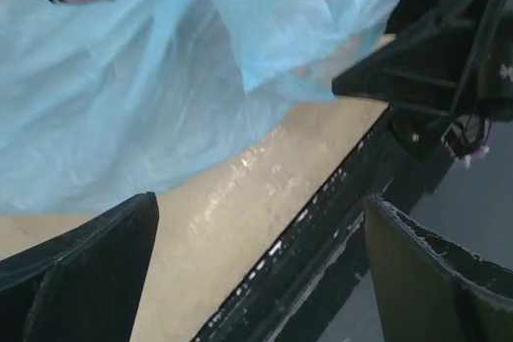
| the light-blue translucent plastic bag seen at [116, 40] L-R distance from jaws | left 8 cm |
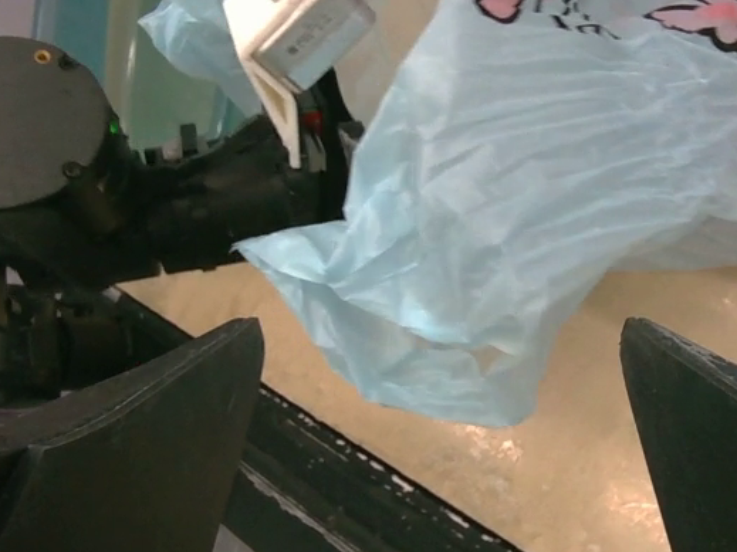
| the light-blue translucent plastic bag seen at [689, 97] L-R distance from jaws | right 9 cm |
